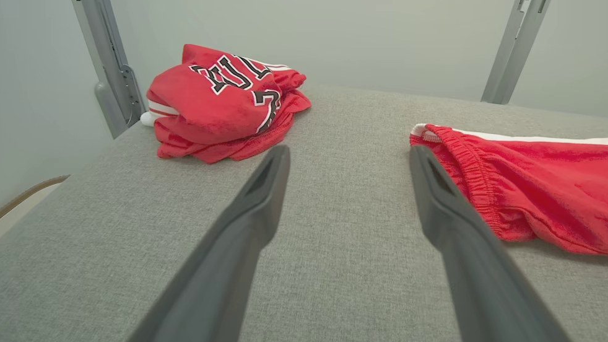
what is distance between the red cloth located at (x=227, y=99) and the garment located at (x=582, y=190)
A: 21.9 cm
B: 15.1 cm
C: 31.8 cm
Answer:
C: 31.8 cm
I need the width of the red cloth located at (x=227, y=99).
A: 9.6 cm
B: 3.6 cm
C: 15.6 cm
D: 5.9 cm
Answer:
C: 15.6 cm
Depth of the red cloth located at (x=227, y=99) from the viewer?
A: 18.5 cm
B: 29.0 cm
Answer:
B: 29.0 cm
